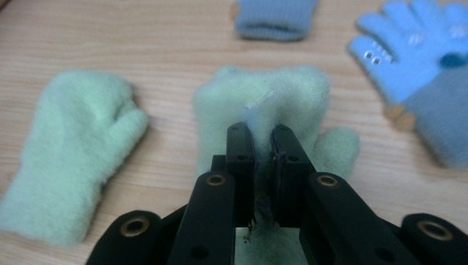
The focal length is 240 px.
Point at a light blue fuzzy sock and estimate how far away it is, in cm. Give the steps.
Location: (270, 19)
Opposite edges: (235, 20), (310, 20)
Apparent span = 310 − 235 = 75 px
Actual span ≈ 5.7 cm
Distance = focal length × actual span ÷ apparent span = 240 × 5.7 ÷ 75 = 18.2 cm
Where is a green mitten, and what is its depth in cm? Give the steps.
Location: (88, 127)
Opposite edges: (45, 241), (106, 74)
Apparent span = √((106 − 45)² + (241 − 74)²) = 178 px
Actual span ≈ 10.7 cm
Distance = focal length × actual span ÷ apparent span = 240 × 10.7 ÷ 178 = 14.4 cm
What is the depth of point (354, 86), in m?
0.163
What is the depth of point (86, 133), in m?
0.149
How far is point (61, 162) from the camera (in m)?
0.143
